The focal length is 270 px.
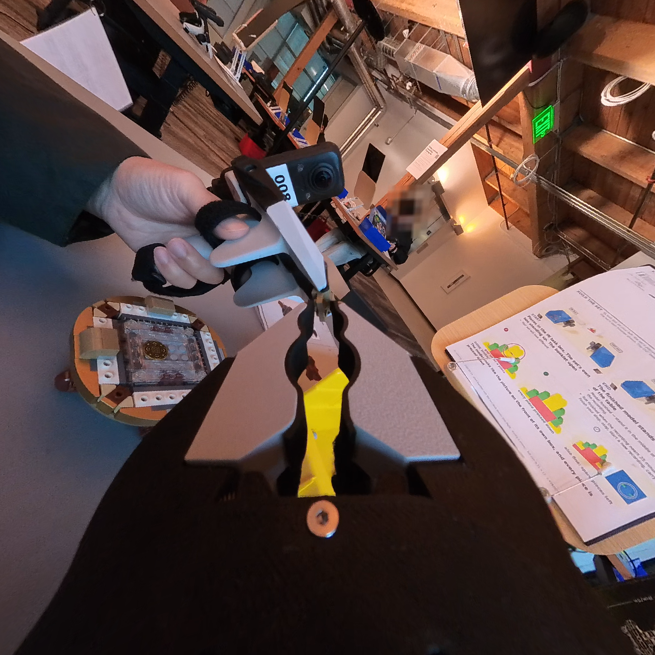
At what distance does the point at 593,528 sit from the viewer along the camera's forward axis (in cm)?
32.6

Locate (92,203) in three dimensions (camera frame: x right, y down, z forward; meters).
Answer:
(-0.168, -0.089, 0.197)

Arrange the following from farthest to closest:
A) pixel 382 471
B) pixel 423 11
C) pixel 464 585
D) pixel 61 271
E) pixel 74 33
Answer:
pixel 423 11 → pixel 74 33 → pixel 61 271 → pixel 382 471 → pixel 464 585

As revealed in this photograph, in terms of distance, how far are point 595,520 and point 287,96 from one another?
5063 millimetres

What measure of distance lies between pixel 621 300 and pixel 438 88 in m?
5.181

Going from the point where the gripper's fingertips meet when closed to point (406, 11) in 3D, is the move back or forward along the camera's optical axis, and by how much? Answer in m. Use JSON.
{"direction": "forward", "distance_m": 4.081}

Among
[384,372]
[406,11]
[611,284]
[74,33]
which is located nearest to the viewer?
[384,372]

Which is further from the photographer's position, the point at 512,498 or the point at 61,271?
the point at 61,271

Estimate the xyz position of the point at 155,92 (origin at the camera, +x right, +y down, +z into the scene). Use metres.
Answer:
(-0.792, -1.077, 1.262)

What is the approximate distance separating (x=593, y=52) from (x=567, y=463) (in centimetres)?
407.1

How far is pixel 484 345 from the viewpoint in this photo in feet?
1.518

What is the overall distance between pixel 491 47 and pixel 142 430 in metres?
3.913

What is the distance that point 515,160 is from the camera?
4667mm

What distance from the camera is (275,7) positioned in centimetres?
154.6

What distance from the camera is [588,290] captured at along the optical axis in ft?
1.469

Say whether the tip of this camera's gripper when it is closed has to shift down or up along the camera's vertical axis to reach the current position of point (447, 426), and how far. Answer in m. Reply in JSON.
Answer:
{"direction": "down", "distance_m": 0.039}

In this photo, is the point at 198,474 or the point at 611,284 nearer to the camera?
the point at 198,474

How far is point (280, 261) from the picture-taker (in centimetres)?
20.4

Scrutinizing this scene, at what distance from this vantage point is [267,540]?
0.047 m

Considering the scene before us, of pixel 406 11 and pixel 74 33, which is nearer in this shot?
pixel 74 33

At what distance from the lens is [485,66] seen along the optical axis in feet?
8.690

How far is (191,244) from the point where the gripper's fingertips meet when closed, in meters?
0.120

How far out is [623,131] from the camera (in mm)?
3174

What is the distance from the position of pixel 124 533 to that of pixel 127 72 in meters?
1.891

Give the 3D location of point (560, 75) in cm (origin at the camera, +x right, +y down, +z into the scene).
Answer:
(252.7, -273.0, 297.8)

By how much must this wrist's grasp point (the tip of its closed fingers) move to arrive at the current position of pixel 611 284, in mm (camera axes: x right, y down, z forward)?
(460, -56, 291)

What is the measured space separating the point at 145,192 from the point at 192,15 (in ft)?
6.683
